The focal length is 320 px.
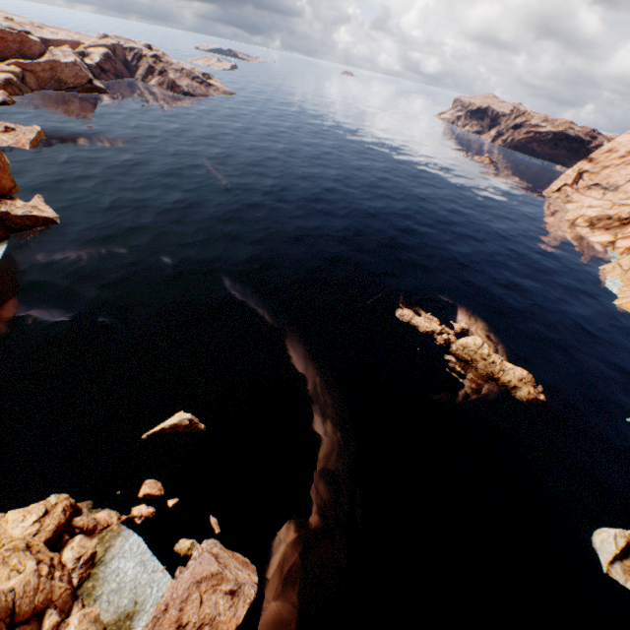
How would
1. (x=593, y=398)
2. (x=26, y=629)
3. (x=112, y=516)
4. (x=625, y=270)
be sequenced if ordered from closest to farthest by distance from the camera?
(x=26, y=629) < (x=112, y=516) < (x=593, y=398) < (x=625, y=270)

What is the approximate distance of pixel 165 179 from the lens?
190 feet

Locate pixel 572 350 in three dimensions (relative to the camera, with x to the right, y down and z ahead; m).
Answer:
(32.92, 4.59, 40.28)

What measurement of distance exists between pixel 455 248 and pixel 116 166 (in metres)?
64.1

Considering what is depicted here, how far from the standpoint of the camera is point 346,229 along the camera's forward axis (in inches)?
2172

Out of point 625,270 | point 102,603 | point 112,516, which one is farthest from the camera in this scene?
point 625,270

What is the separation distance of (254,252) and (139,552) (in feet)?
114

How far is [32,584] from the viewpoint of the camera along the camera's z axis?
47.2 feet

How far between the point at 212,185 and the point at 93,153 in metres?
25.0

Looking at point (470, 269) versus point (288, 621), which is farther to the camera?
point (470, 269)

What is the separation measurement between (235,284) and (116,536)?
2620 cm

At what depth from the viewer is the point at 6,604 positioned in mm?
12992

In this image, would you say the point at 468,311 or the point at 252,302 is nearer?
the point at 252,302

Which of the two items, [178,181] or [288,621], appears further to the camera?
[178,181]

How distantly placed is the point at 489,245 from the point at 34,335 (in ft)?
226

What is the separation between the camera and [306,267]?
4422cm

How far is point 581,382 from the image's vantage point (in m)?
36.2

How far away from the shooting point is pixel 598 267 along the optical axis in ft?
202

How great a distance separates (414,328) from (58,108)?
330 feet

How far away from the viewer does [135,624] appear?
16.1m

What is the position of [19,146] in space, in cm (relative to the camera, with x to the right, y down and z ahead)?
(-5414, -3090, 5766)

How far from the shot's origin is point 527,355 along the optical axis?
38062mm

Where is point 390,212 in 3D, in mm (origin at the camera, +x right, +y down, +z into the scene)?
(15434, -21084, 64562)
